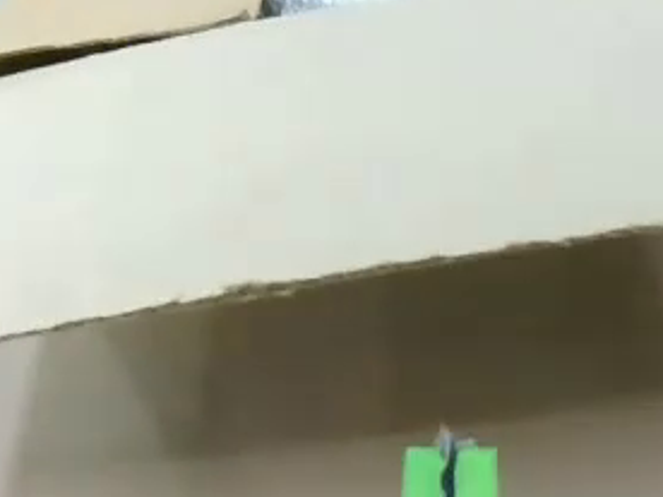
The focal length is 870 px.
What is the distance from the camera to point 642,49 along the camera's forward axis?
232mm

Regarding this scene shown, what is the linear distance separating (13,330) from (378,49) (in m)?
0.14

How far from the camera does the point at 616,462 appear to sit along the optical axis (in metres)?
0.25

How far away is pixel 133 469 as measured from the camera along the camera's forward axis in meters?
0.29

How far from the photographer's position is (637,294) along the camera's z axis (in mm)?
296

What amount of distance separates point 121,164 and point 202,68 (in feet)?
0.15

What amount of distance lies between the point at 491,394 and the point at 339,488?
0.195ft

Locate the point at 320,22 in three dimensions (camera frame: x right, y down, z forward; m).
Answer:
(-0.004, -0.075, 0.277)

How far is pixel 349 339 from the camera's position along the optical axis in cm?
31.0

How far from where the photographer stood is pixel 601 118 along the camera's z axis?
0.21m

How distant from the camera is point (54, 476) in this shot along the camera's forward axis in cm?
29.3

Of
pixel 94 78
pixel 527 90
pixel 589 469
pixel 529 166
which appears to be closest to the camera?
pixel 529 166

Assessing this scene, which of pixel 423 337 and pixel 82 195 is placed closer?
pixel 82 195

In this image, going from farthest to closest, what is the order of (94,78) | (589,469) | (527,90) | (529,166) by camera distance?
(94,78) > (589,469) > (527,90) > (529,166)

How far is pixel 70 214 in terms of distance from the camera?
234 millimetres

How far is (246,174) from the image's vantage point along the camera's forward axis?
0.749 ft

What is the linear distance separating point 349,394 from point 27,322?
123 mm

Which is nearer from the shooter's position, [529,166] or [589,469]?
[529,166]

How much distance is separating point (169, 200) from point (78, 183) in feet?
0.11

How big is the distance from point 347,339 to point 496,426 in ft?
0.22

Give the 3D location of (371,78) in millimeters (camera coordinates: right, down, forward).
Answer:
(11, -50, 249)

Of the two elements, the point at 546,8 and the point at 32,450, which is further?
the point at 32,450

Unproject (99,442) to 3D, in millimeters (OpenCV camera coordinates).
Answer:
(-85, 70, 300)
